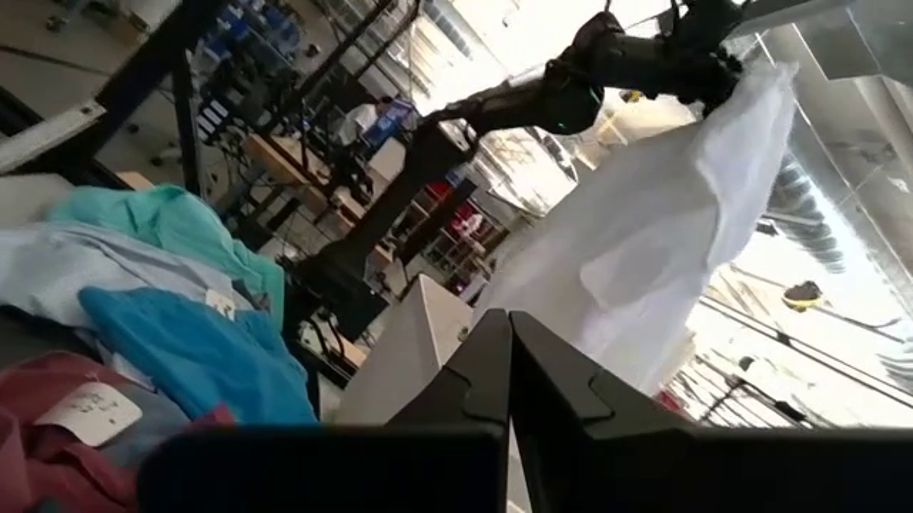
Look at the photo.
The TCP must translate sideways to align with the dark red garment at <52, 468>, by 23.4cm to the left.
Lining up the fingers on the bright blue garment at <214, 358> means moving them 22.5cm to the left and 17.2cm down.
In the camera picture, the jaws need to travel toward the dark red garment at <52, 468> by going down.
